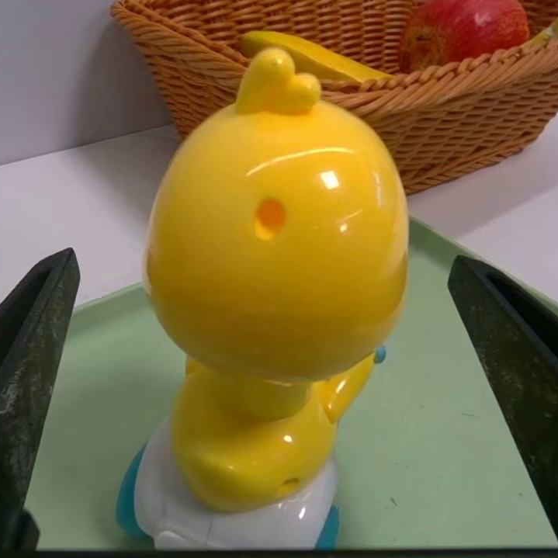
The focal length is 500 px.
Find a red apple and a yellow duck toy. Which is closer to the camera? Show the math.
Red apple: at (459, 29), depth ≈ 31.7 cm
Yellow duck toy: at (275, 266), depth ≈ 7.7 cm
Depths: 7.7 < 31.7
Answer: yellow duck toy
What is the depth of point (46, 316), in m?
0.099
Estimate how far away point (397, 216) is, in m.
0.083
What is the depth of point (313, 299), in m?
0.079
